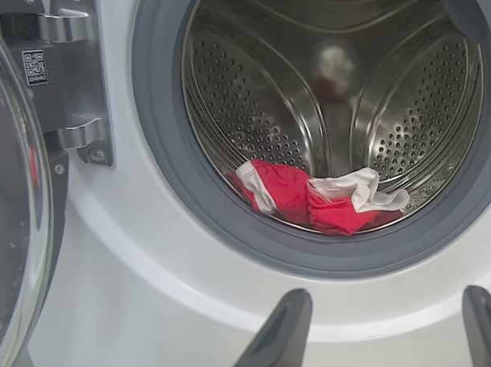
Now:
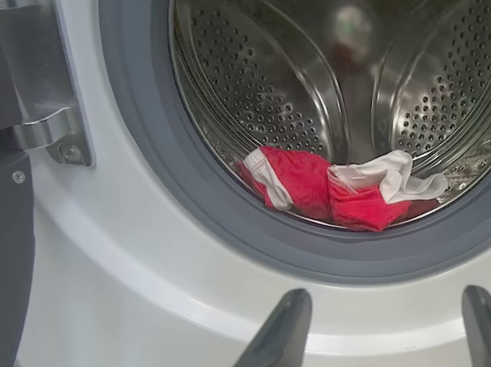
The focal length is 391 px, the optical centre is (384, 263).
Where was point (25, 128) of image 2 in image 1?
[67, 132]
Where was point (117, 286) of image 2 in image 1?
[122, 269]
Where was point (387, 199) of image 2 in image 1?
[357, 208]
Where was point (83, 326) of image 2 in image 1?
[88, 305]
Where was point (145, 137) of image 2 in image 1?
[159, 145]
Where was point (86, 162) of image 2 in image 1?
[109, 163]
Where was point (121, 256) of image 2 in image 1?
[127, 243]
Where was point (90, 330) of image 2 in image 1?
[94, 309]
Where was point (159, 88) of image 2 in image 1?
[173, 107]
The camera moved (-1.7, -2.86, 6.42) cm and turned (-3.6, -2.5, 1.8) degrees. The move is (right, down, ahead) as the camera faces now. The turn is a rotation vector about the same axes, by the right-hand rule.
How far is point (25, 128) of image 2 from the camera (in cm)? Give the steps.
In image 1: (67, 132)
Lens distortion: too large to triangulate
Estimated depth: about 20.7 cm
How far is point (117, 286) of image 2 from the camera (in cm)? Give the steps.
In image 1: (122, 269)
Lens distortion: small
With the camera's turn undone = (122, 269) rotated by (3.6, 2.5, -1.8) degrees = (146, 252)
Parallax in y = 252 - 286 = -34 px
Pixels from centre = 252 - 263 = -11 px
Depth = (focal length * move down - pixels from centre * move ahead) / parallax = (391 * (-2.86) - (-11) * 6.42) / (-34) = (-1118.26 - (-70.62)) / (-34) = -1047.64 / (-34) = 30.8 cm
